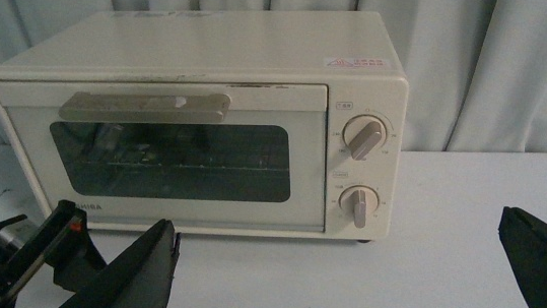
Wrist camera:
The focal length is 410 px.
With 0.31 m more along my pointing direction, would I still be short of the beige bar handle? (yes/no) No
Tell me the sideways distance I'd have to cover to line up with the beige bar handle. Estimate: 0.120 m to the left.
